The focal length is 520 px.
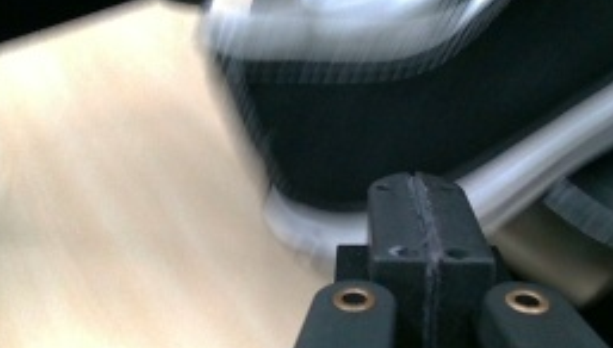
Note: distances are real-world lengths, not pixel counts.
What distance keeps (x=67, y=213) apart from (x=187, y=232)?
3.22 inches

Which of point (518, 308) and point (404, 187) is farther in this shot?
point (404, 187)

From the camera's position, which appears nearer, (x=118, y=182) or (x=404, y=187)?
(x=404, y=187)

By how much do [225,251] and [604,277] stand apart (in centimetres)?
19.9

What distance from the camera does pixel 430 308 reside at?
3.05 inches

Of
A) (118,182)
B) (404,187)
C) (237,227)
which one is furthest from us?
(118,182)

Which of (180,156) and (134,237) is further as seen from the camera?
(180,156)

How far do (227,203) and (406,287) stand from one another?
25.4cm

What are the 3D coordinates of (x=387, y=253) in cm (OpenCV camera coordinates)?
(1.3, 1.2, 7.9)

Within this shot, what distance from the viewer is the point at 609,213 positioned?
149 millimetres

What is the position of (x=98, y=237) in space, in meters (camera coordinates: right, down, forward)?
(-0.121, 0.037, 0.318)

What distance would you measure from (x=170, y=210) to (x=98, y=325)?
7.9 cm

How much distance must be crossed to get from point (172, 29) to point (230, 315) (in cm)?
32.1

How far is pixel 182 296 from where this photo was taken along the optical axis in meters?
0.28

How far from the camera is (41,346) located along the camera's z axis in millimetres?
268

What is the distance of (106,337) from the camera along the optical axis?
267mm

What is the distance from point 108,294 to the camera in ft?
0.94

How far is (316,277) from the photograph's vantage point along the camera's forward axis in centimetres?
27.5

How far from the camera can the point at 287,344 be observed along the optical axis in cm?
25.1

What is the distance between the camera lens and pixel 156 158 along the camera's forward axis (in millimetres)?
364

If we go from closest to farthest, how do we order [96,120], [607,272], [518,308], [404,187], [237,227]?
[518,308]
[404,187]
[607,272]
[237,227]
[96,120]

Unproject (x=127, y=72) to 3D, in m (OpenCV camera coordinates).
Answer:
(-0.148, -0.085, 0.451)

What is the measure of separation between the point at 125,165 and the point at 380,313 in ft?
1.06
